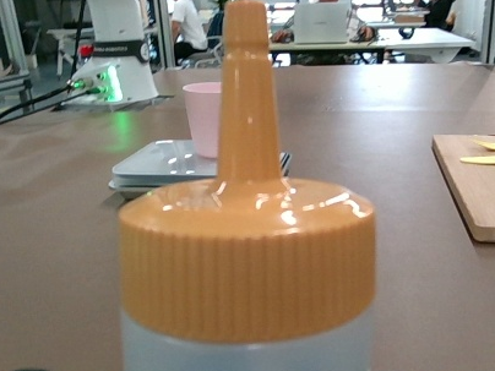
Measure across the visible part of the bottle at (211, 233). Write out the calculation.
Real size ≈ 4.9 cm
Endpoints: (120, 233), (375, 233)
Apparent size = 375 - 120 = 255 px
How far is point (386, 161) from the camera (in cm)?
67.3
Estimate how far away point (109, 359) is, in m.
0.303
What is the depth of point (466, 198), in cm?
49.3
